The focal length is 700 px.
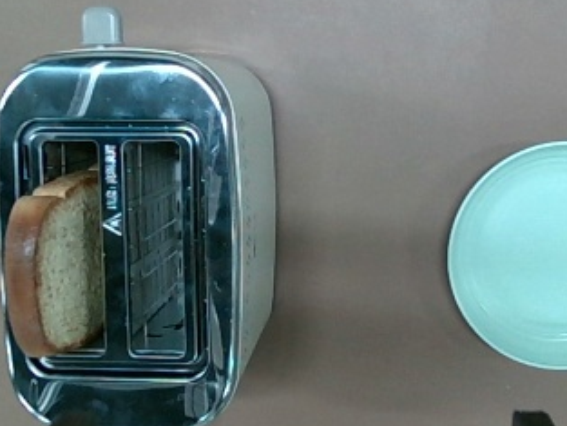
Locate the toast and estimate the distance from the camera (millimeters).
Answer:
(57,261), 435 millimeters

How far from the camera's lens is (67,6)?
24.20 inches

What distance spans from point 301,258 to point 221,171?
8.23 inches

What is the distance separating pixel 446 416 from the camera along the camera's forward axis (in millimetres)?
640

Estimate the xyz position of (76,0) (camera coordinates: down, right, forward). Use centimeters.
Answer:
(-18.4, -17.8, 61.3)

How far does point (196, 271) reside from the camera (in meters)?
0.451

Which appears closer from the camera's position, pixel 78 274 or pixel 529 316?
pixel 78 274

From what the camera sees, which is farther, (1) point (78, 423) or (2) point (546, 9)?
(2) point (546, 9)

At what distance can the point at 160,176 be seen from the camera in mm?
482

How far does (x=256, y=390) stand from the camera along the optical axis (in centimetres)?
65.9

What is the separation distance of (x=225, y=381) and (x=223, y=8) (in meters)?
0.312

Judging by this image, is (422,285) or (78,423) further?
(422,285)

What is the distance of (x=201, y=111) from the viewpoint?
430mm

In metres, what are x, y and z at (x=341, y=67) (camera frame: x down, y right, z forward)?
(-0.125, 0.050, 0.594)

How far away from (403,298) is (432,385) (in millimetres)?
85

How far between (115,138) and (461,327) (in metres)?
0.352

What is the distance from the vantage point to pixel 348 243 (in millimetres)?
622

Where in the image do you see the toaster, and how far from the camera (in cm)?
(236, 243), 44.9 cm

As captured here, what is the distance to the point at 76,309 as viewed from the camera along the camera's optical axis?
18.04 inches
